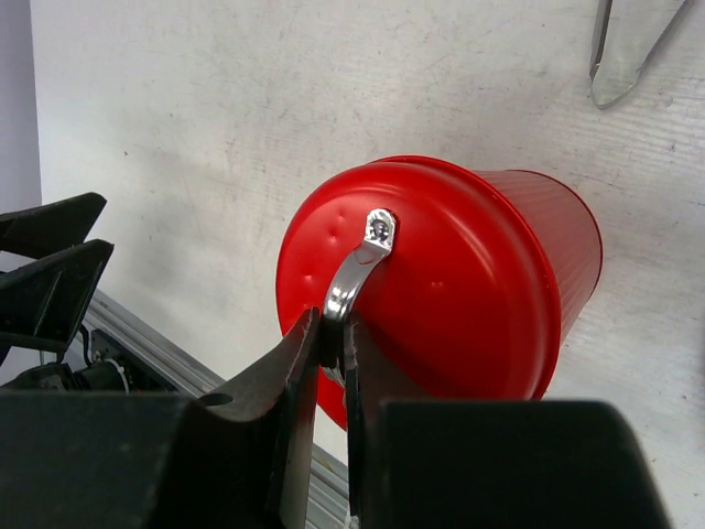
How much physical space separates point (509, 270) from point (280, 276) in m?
0.088

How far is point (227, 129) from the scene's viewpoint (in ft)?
1.342

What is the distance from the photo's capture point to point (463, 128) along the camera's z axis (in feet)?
0.922

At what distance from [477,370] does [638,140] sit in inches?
7.12

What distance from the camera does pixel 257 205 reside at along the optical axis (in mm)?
404

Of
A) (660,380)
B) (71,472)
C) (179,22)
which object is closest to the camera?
(71,472)

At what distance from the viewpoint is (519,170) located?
26.2cm

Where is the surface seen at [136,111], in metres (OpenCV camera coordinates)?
(-0.249, -0.183, 0.491)

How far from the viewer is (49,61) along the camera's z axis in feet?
1.935

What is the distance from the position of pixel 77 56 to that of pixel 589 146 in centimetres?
60.6

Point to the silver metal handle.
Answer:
(362, 265)

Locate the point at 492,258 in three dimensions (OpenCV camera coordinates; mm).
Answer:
(39, -4, 122)

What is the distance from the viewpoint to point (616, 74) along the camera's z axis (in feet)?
0.750

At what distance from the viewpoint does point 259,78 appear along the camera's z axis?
0.375 metres

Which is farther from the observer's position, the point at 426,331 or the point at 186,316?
the point at 186,316

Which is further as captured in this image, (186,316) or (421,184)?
(186,316)

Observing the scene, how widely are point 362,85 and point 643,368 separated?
0.856 ft

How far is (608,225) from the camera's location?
0.243m
